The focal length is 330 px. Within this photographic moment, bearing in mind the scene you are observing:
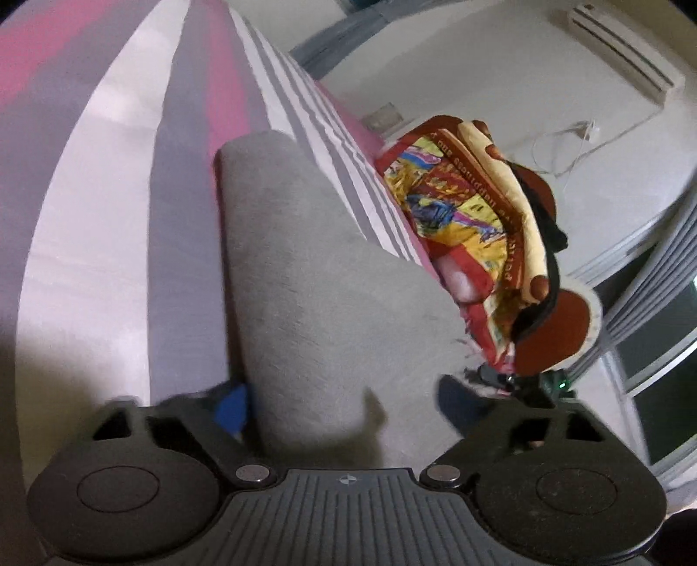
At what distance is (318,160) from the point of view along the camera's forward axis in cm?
42.0

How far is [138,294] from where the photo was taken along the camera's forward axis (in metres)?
0.10

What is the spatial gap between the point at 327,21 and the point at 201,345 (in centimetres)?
207.8

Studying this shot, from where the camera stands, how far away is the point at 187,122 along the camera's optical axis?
0.610 feet

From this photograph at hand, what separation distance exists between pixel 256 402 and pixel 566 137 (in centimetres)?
174.8

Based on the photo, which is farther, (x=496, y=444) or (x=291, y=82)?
(x=291, y=82)

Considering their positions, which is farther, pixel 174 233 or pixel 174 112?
pixel 174 112

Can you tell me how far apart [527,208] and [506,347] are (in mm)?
448

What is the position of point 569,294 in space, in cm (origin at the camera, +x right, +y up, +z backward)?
(89.8, -0.1, -106.7)

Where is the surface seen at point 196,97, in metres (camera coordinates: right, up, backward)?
(-0.127, 0.167, -0.215)

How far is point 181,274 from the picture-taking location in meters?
0.13

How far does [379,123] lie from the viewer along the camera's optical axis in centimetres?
165.2

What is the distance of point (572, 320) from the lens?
3.391 feet

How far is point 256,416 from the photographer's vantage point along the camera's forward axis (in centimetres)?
11.9

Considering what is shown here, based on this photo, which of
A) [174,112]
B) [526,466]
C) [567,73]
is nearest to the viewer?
[526,466]

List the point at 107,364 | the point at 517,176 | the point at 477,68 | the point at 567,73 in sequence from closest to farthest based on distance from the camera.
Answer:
1. the point at 107,364
2. the point at 517,176
3. the point at 567,73
4. the point at 477,68

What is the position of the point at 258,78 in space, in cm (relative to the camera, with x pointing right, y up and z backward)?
(-13.5, 33.6, -40.6)

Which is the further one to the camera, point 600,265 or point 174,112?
point 600,265

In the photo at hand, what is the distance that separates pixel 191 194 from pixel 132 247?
0.204ft

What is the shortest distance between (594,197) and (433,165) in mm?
882

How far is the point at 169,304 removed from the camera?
115mm

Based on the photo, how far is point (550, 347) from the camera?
3.460 feet

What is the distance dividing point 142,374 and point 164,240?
0.210 ft
